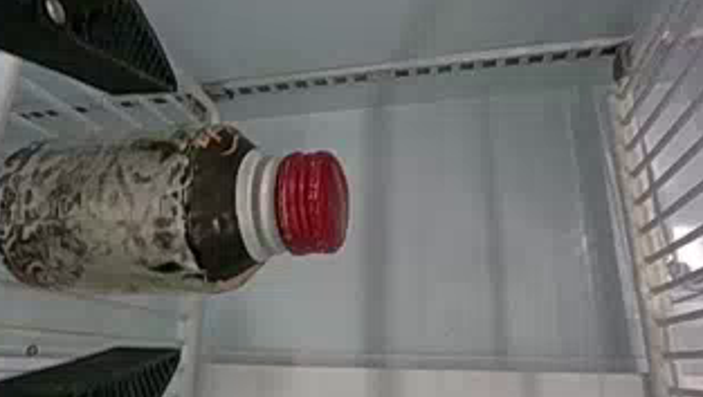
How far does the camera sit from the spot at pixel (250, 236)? 6.6in
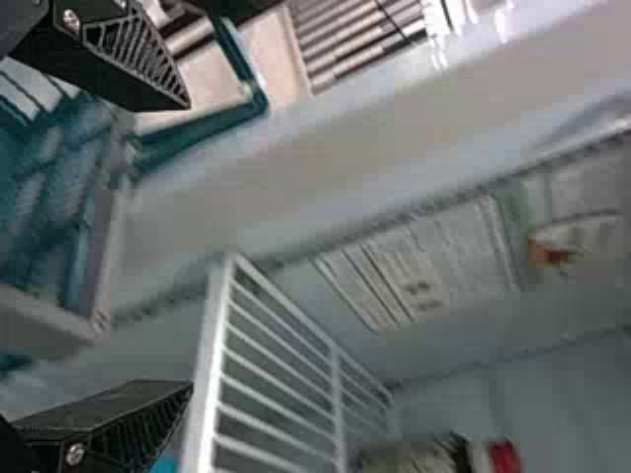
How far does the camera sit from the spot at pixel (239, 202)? 11.4in
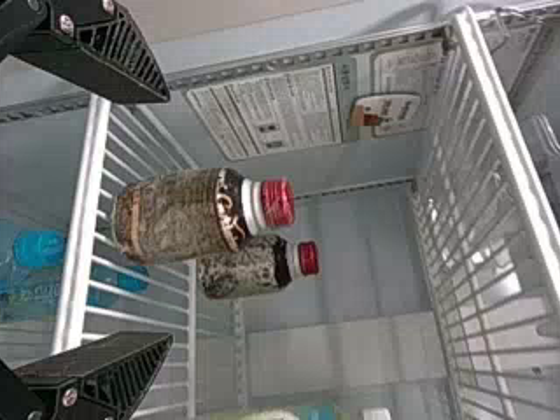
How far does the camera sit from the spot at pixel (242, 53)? 12.7in
